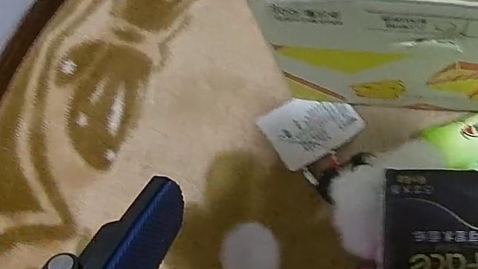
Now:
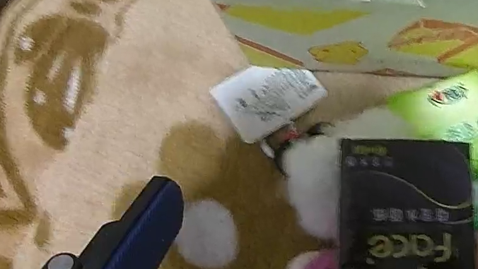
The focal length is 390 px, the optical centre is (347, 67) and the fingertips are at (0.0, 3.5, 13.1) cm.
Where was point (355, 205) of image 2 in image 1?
[398, 228]
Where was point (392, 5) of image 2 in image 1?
[432, 50]
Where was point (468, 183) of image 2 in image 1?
out of view
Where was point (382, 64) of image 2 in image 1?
[418, 100]
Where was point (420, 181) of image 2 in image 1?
[455, 207]
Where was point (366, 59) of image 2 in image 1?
[404, 95]
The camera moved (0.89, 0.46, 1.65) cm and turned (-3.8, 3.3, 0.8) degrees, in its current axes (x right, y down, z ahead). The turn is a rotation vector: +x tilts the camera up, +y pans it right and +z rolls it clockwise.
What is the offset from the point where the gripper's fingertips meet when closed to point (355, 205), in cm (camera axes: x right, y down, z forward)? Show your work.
Match in image 1: (398, 228)
Lens distortion: too large to triangulate
Depth by eye ≈ 11.6 cm
Right of the camera ≈ 0.2 cm
Down from the camera ≈ 4.3 cm
Offset = (right, down, depth) − fingertips = (0.2, 4.3, 11.6) − (0.0, 3.5, 13.1) = (0.2, 0.8, -1.5) cm
Between the fingers? yes
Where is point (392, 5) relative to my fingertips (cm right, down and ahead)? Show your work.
Match in image 1: (432, 50)
Lens distortion: small
Without the rotation = (432, 50) rotated by (3.8, -3.3, -0.8) degrees = (409, 23)
Disparity in y = 23 − 5 = 18 px
Pixels from centre = 23 − 67 = -44 px
Depth = (focal length × move down − pixels from centre × move ahead) ÷ disparity = (390 × 0.46 − (-44) × 1.65) ÷ 18 = (179.4 − (-72.6)) ÷ 18 = 252 ÷ 18 = 14.0 cm
Right of the camera = (x − centre x) × depth ÷ focal length = (392 − 347) × 14.0 ÷ 390 = 1.6 cm
Down from the camera = (y − centre y) × depth ÷ focal length = (5 − 67) × 14.0 ÷ 390 = -2.2 cm
Offset = (right, down, depth) − fingertips = (1.6, -2.2, 14.0) − (0.0, 3.5, 13.1) = (1.6, -5.7, 0.9) cm
Between the fingers? no
